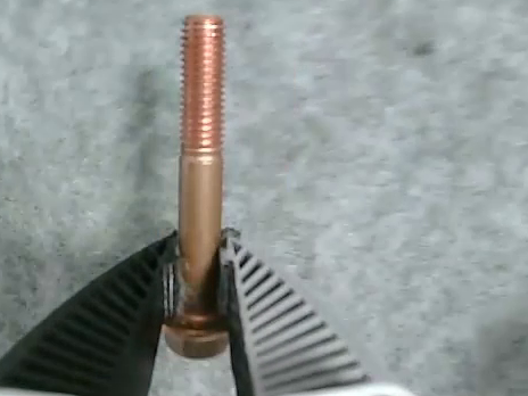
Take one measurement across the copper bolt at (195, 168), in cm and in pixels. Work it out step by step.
Real size ≈ 8.1 cm
Endpoints: (195, 15), (195, 357)
Size in the image = 357 − 15 = 342 px
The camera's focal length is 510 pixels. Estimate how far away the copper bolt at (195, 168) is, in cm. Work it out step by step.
Depth = focal length × real size / size in the image = 510 × 8.1 / 342 = 12.1 cm
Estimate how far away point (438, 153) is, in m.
0.149
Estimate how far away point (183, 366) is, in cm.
19.7
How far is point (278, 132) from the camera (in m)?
0.152
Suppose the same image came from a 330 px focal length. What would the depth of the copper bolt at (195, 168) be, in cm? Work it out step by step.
Depth = focal length × real size / size in the image = 330 × 8.1 / 342 = 7.8 cm
